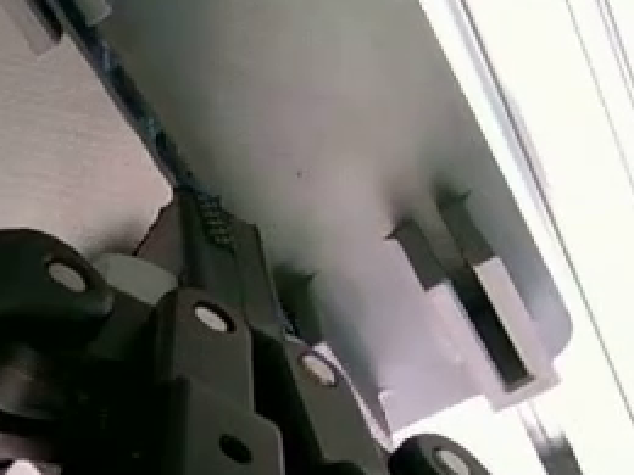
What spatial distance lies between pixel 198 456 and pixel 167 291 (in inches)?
1.60

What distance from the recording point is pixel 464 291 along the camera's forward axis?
0.198 metres

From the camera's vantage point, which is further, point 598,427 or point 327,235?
point 598,427

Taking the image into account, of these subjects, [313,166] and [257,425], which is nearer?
[257,425]

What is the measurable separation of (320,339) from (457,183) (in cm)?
4.2

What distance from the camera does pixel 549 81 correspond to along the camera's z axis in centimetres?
20.5

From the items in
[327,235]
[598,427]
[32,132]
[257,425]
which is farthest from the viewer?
[598,427]

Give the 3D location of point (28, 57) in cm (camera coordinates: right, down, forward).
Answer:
(-5.5, -3.4, 18.0)

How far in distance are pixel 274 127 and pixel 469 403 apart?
0.088 metres

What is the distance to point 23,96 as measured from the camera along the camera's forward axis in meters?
0.183

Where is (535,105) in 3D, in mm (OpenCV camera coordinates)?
(42, -26, 207)

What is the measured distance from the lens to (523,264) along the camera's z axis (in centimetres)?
21.5

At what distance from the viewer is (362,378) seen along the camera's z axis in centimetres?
22.0

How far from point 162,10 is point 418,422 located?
0.116 metres

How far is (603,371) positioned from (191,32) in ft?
0.419

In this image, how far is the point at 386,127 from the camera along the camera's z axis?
0.198m

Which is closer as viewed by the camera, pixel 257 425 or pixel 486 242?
pixel 257 425

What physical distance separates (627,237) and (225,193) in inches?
3.48

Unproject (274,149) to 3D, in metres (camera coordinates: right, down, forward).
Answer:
(-0.009, -0.017, 0.197)

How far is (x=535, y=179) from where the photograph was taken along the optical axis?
21.4 centimetres

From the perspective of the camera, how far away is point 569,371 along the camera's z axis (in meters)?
0.239

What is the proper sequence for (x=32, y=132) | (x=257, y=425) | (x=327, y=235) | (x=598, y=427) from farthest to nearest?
(x=598, y=427)
(x=327, y=235)
(x=32, y=132)
(x=257, y=425)

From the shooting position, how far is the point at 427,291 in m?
0.187
